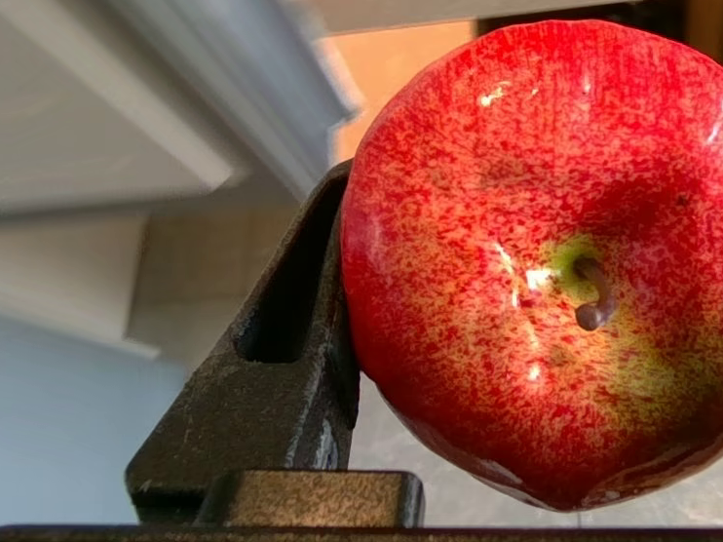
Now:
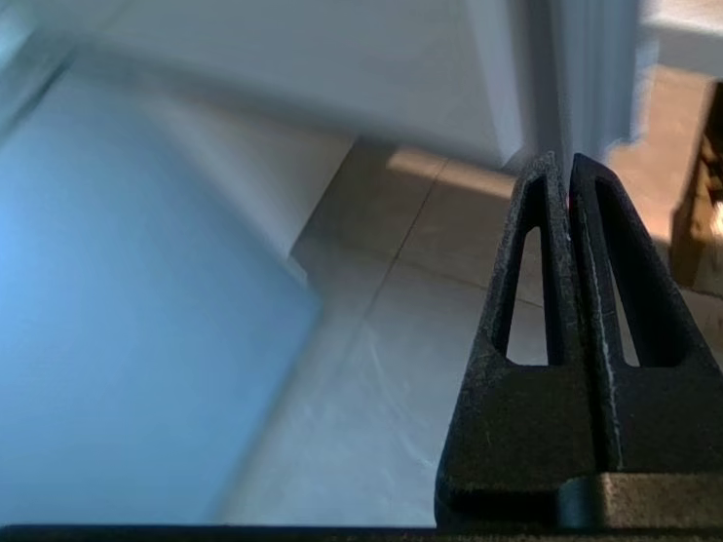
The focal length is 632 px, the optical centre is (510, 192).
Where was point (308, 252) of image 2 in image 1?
[149, 326]
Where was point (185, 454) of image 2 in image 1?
out of view
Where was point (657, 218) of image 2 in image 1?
hidden
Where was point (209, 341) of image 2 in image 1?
[55, 464]
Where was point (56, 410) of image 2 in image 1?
out of view
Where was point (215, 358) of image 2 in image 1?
[72, 477]
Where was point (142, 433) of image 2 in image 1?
out of view
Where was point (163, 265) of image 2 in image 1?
out of view
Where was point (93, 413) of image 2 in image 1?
out of view
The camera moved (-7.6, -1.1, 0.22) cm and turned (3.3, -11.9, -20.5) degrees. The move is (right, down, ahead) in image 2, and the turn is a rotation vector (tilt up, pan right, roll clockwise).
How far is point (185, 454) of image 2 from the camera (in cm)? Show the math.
In image 1: out of view, so can't triangulate
Depth by eye: about 92.8 cm
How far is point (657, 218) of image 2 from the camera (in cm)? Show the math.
In image 1: hidden, so can't triangulate
Depth by eye: about 124.0 cm
